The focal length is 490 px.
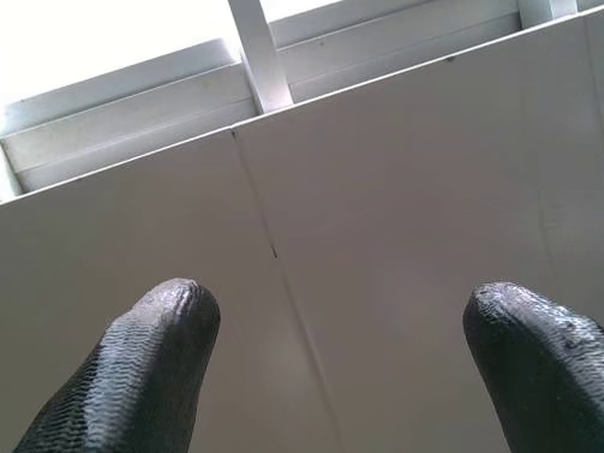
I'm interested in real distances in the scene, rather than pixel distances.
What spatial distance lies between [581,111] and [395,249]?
0.13 meters

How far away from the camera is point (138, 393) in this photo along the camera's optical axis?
64 mm

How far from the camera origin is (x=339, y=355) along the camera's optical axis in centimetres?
26.5

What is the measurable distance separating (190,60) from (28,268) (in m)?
0.16

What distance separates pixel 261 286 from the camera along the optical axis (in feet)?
0.82

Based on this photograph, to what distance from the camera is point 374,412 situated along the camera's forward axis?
0.906 feet

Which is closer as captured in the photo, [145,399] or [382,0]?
[145,399]

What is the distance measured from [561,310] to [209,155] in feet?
0.60

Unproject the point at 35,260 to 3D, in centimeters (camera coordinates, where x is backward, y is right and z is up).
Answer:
(-23.1, -12.6, -1.6)

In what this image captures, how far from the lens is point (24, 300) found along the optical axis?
234 millimetres

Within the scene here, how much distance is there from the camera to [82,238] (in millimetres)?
232

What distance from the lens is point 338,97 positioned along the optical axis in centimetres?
23.8

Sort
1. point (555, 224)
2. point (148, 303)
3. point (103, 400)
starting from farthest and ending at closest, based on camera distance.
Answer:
point (555, 224) → point (148, 303) → point (103, 400)

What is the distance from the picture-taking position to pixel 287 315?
0.839ft

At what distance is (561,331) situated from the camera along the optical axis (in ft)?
0.23

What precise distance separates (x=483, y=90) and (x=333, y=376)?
0.17 metres

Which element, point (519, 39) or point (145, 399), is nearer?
point (145, 399)

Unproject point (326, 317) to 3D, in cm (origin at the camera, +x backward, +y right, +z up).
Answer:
(-26.0, 1.3, -4.9)

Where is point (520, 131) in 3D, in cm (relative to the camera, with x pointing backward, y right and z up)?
(-25.7, 11.6, 5.0)

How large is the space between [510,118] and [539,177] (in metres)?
0.04

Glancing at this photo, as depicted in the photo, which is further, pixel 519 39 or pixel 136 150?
pixel 136 150

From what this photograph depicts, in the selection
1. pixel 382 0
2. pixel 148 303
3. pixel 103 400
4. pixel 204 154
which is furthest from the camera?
pixel 382 0

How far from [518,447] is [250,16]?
258 mm
